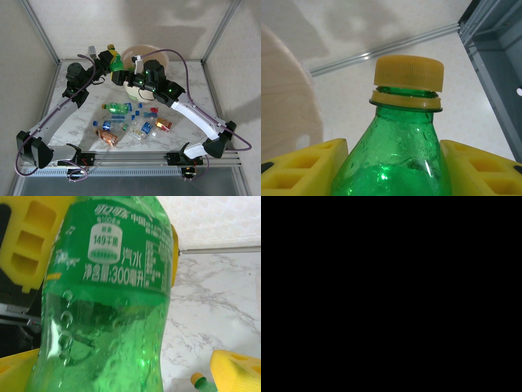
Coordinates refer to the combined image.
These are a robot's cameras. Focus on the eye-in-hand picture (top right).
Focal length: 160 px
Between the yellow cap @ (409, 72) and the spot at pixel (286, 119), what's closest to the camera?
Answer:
The yellow cap @ (409, 72)
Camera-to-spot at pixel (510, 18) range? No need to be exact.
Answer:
Around 2.51 m
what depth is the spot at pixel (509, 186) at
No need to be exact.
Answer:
Around 0.06 m
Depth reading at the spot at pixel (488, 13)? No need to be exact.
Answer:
Around 2.42 m
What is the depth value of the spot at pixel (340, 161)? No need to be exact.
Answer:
Around 0.08 m
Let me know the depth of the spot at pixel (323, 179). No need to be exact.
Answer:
Around 0.07 m
